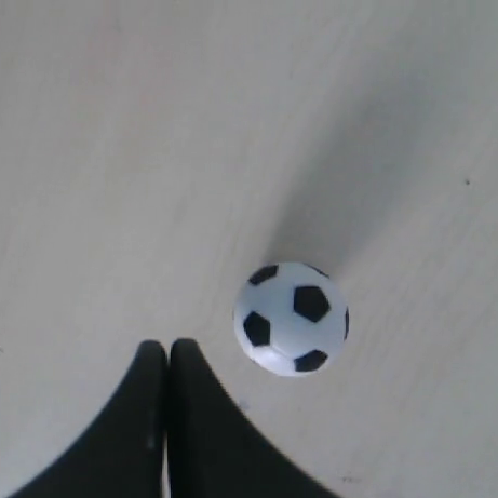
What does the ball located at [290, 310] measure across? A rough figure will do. That'd be about 3 centimetres.
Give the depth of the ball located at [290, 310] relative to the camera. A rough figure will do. That's 15 centimetres.
